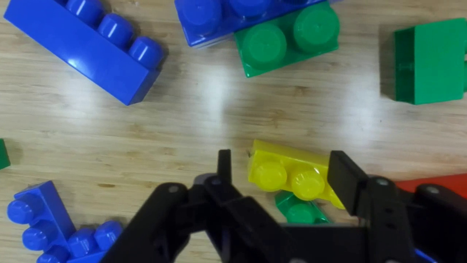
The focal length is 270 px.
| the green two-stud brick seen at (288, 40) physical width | 1 inch |
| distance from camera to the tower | 6 inches |
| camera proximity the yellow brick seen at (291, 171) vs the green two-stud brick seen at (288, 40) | the green two-stud brick |
